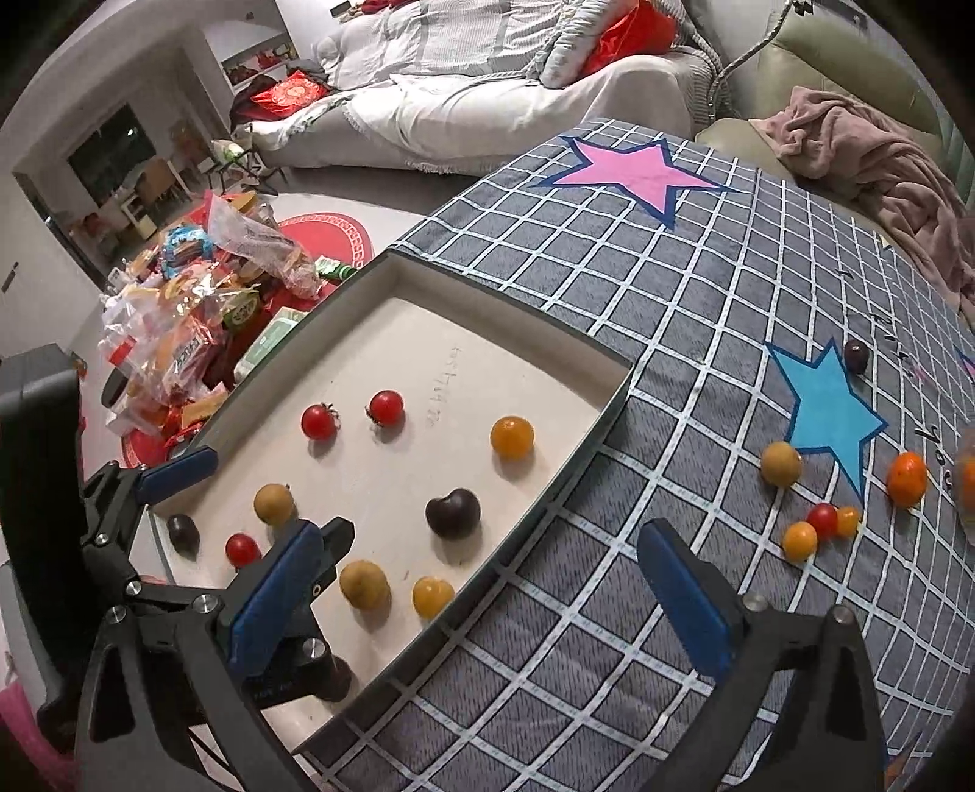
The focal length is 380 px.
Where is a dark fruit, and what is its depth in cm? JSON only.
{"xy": [455, 515], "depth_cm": 17.2}
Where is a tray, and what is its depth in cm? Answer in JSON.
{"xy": [468, 356], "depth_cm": 24.0}
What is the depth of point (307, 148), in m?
1.453
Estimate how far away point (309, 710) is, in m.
0.148
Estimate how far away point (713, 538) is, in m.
0.161
